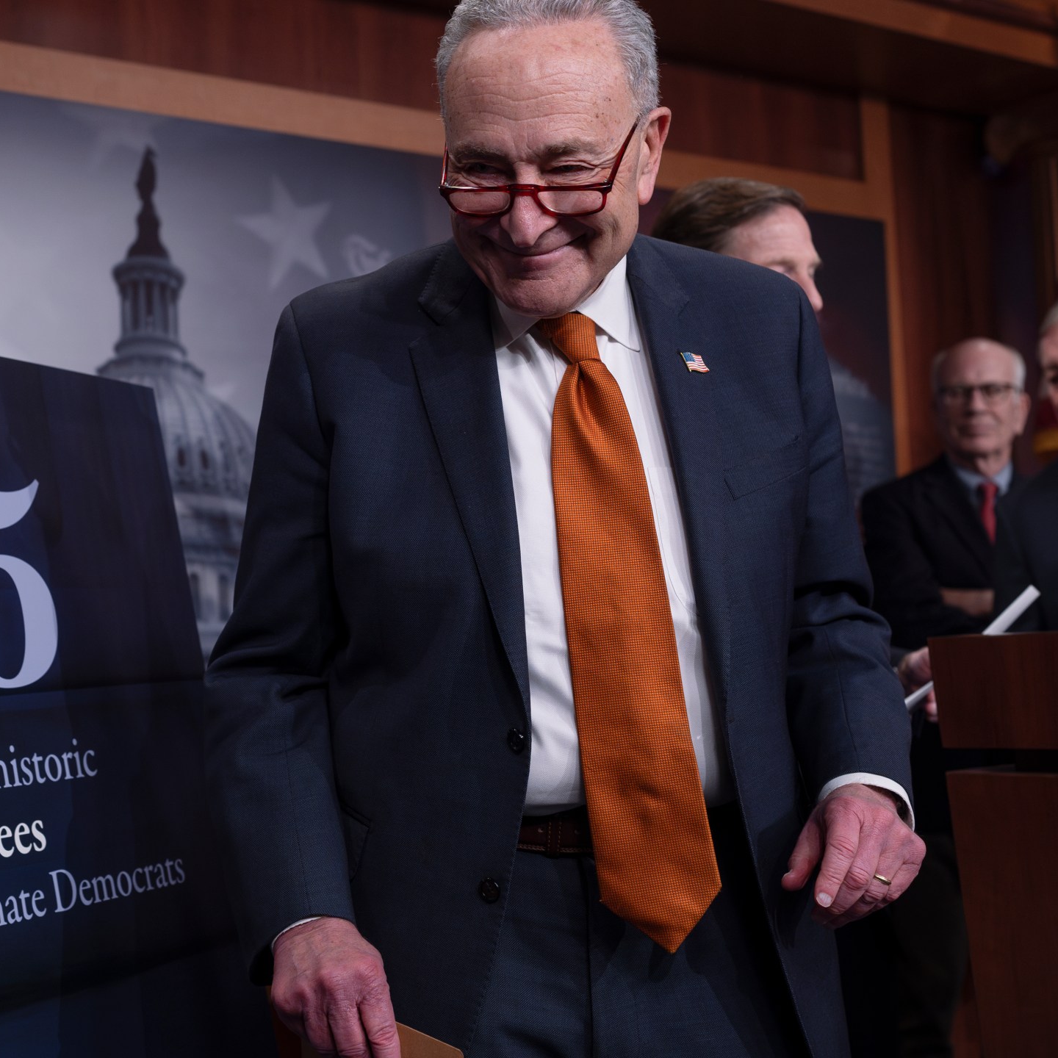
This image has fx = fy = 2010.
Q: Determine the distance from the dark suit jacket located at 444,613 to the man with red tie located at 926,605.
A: Approx. 7.3 ft
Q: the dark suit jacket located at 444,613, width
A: Approx. 2.0 ft
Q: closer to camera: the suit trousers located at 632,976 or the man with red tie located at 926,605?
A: The suit trousers
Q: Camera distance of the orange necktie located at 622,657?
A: Approx. 4.9 ft
